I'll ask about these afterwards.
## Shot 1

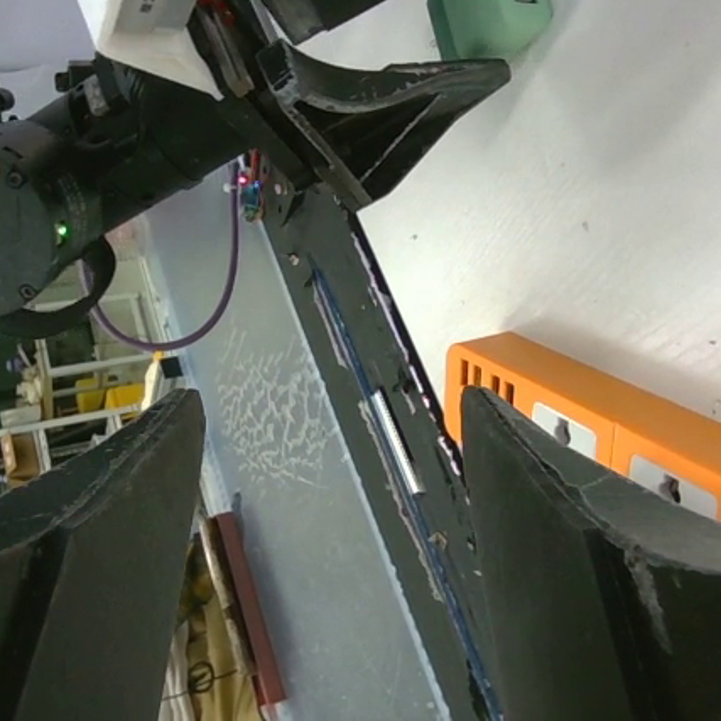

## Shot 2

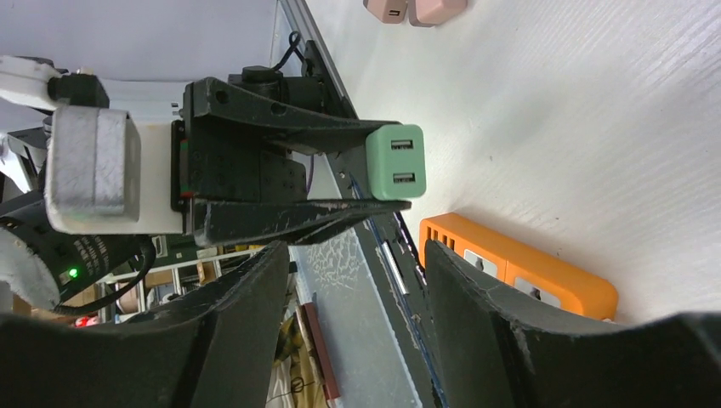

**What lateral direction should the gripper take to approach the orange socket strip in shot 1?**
right

